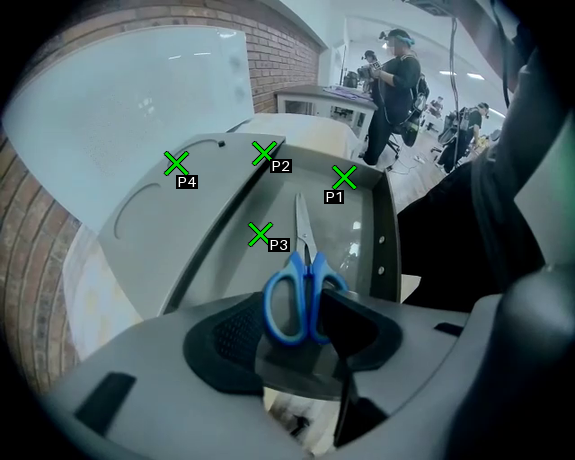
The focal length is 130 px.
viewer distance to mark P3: 5.5 in.
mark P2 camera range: 6.0 in.
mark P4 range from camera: 5.9 in.
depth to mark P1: 7.0 in.
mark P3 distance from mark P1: 5.5 in.
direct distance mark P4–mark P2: 5.1 in.
